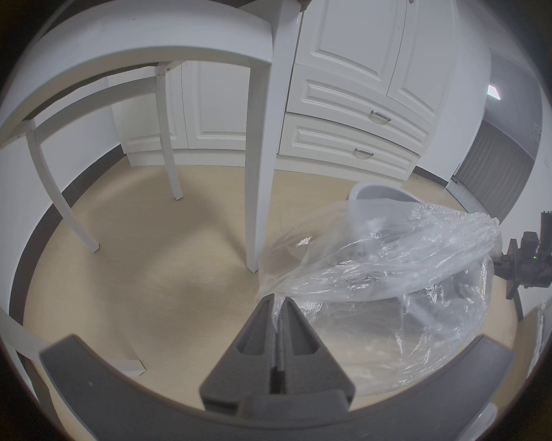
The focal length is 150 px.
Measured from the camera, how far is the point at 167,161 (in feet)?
1.17

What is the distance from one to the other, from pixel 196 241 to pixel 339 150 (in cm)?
66.5

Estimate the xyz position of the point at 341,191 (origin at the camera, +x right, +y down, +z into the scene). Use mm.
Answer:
(298, -134, 632)

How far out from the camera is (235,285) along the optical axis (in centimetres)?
29.8

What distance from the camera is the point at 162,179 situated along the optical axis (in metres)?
0.53

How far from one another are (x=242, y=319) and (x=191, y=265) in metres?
0.17

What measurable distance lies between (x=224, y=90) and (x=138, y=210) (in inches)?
20.42

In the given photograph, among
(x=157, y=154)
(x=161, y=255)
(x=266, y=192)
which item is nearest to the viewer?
(x=266, y=192)

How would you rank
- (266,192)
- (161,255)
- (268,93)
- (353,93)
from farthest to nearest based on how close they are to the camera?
1. (353,93)
2. (161,255)
3. (266,192)
4. (268,93)

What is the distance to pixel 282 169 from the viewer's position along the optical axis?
688mm

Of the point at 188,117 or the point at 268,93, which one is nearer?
the point at 268,93

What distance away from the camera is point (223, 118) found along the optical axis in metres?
0.49

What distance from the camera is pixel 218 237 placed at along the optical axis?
14.85 inches

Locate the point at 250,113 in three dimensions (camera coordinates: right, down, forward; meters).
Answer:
(-0.023, -0.100, 0.118)

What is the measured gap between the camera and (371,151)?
1.955 feet

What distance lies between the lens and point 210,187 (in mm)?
527

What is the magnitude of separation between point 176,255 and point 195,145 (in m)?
0.49

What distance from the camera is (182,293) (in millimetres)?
263

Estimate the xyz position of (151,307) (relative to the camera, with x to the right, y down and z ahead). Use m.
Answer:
(-0.258, 0.179, 0.225)

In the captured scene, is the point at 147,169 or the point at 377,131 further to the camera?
the point at 147,169

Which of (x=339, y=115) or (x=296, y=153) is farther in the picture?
(x=296, y=153)

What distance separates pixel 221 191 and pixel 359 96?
2.122 ft

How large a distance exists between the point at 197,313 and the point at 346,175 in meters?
0.82
